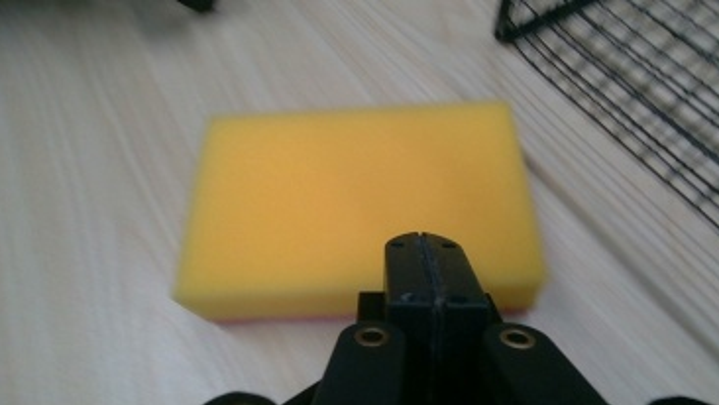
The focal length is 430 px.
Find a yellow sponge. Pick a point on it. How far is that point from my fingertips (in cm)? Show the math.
Where the fingertips would meet: pixel (410, 260), depth ≈ 11.2 cm
Yellow sponge: pixel (323, 181), depth ≈ 13.9 cm
Forward = object depth - fingertip depth = 13.9 - 11.2 = 2.7 cm
Right of the fingertips ≈ -2.6 cm
Down from the fingertips ≈ -2.4 cm
Total distance = √(forward² + right² + down²) = √(2.7² + (-2.6)² + (-2.4)²) = 4.5 cm
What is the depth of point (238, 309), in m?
0.135
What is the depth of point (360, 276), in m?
0.108
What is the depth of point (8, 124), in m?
0.204
